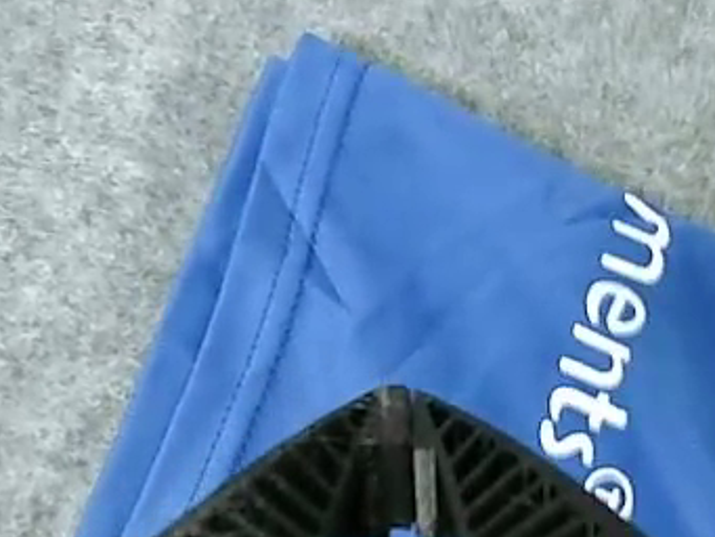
**How much is the distance from the blue shirt at [493, 252] to pixel [63, 95]?
Options: 10.5 cm | 6.0 cm | 18.4 cm | 32.2 cm**
10.5 cm

**How far is pixel [290, 284] located from pixel [690, 391]?
Options: 9.3 cm | 5.8 cm**
9.3 cm

**Which object, pixel [365, 525] or pixel [9, 500], has more distance to the camera?
Options: pixel [365, 525] | pixel [9, 500]**
pixel [9, 500]

